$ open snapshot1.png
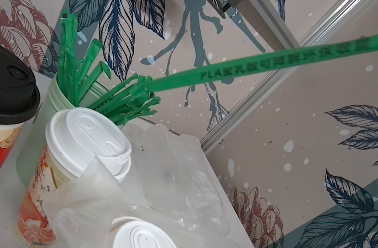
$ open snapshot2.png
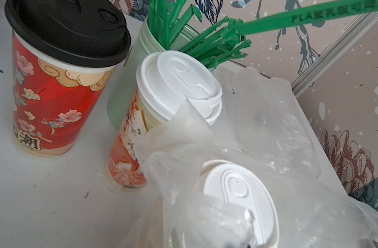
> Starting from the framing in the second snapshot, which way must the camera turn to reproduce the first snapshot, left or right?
right
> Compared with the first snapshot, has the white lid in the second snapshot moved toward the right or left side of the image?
right
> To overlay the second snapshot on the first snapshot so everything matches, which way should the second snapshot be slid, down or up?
down
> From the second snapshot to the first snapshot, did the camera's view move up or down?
up
